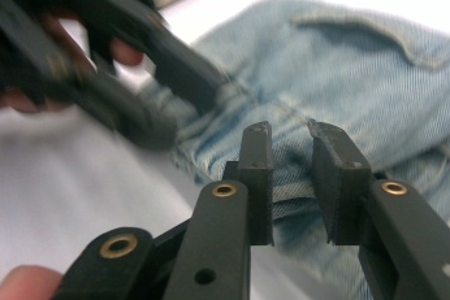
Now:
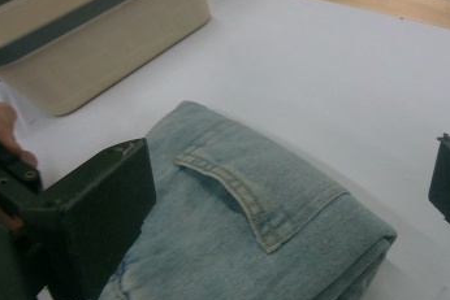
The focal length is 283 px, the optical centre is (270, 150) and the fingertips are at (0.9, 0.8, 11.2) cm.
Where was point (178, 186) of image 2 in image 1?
[298, 42]
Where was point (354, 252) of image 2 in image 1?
out of view
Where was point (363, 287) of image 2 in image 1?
out of view
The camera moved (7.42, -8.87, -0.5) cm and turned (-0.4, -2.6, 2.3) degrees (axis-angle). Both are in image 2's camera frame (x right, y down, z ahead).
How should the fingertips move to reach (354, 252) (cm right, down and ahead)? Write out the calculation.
Match in image 1: out of view, so can't triangulate
Depth ≈ 13.6 cm
Right of the camera = (x − centre x) × depth / focal length = (354 − 270) × 13.6 / 283 = 4.0 cm
Down from the camera = (y − centre y) × depth / focal length = (252 − 150) × 13.6 / 283 = 4.9 cm
From the fingertips = (right, down, depth) − fingertips = (4.0, 4.9, 13.6) − (0.9, 0.8, 11.2) = (3.1, 4.1, 2.4) cm
Between the fingers? no
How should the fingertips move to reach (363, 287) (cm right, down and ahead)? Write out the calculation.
Match in image 1: out of view, so can't triangulate
Depth ≈ 15.1 cm
Right of the camera = (x − centre x) × depth / focal length = (363 − 270) × 15.1 / 283 = 5.0 cm
Down from the camera = (y − centre y) × depth / focal length = (287 − 150) × 15.1 / 283 = 7.3 cm
From the fingertips = (right, down, depth) − fingertips = (5.0, 7.3, 15.1) − (0.9, 0.8, 11.2) = (4.1, 6.5, 3.9) cm
Between the fingers? no
